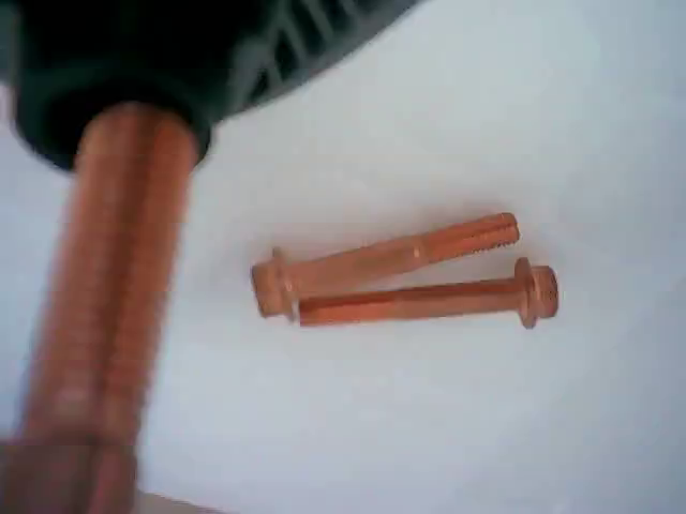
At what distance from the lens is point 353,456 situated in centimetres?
18.2

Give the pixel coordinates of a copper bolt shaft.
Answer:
(108,290)

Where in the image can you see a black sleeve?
(102, 96)

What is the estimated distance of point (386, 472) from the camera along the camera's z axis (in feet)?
0.60
